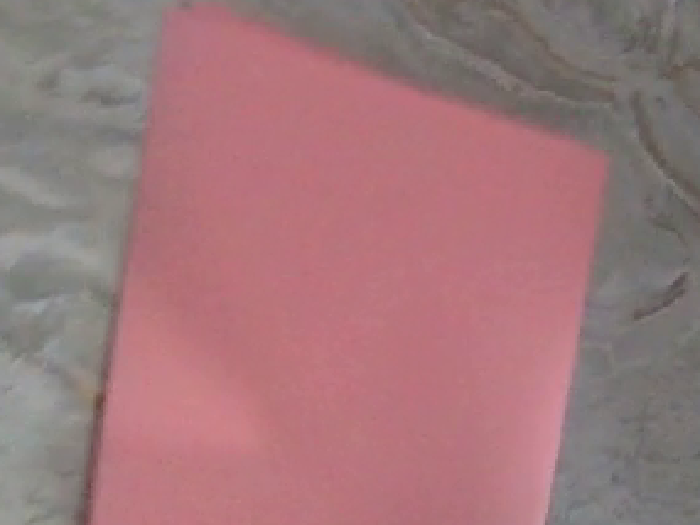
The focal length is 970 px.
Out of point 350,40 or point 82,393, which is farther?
point 350,40

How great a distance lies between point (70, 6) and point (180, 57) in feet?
0.05

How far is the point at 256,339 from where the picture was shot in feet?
0.51

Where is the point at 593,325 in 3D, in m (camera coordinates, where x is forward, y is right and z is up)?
(0.212, 0.054, -0.014)

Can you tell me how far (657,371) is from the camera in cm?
23.1

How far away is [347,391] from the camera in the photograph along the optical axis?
0.17 m

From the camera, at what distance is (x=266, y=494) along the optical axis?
0.16m

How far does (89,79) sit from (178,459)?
2.20 inches

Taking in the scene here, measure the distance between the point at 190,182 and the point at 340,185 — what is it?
0.087 feet

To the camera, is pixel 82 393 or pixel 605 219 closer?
pixel 82 393

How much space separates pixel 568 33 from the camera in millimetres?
194

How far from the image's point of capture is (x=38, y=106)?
13.3cm

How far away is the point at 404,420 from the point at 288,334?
3.2cm

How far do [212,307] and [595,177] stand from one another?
0.312 ft

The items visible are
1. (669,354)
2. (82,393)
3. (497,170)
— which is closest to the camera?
(82,393)

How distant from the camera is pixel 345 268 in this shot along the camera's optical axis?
16.5cm

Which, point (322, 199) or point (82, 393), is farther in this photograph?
point (322, 199)

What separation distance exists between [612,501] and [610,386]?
3.1cm

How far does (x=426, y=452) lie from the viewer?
0.18m

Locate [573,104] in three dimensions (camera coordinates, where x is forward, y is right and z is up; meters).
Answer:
(0.198, 0.046, 0.032)

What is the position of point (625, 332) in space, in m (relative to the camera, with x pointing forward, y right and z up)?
(0.220, 0.064, -0.016)

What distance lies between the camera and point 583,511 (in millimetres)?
218

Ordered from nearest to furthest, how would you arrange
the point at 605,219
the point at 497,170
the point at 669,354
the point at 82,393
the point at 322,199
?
the point at 82,393 < the point at 322,199 < the point at 497,170 < the point at 605,219 < the point at 669,354
